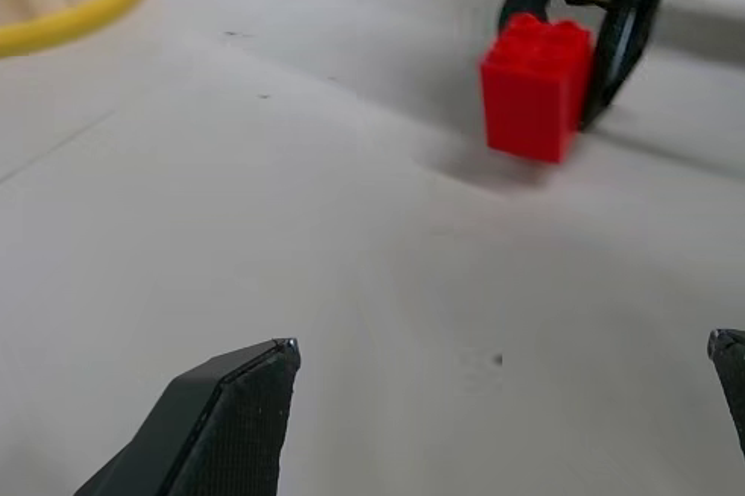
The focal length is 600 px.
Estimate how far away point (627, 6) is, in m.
0.22
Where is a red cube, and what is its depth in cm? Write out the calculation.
Location: (539, 90)
Endpoints: (517, 156), (544, 19)
Span in pixels = sqrt((544 - 517)^2 + (156 - 19)^2) = 140 px
True span ≈ 4.9 cm
Depth = focal length * true span / span in pixels = 600 * 4.9 / 140 = 21.0 cm
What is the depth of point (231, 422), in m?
0.07
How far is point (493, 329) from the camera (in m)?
0.19
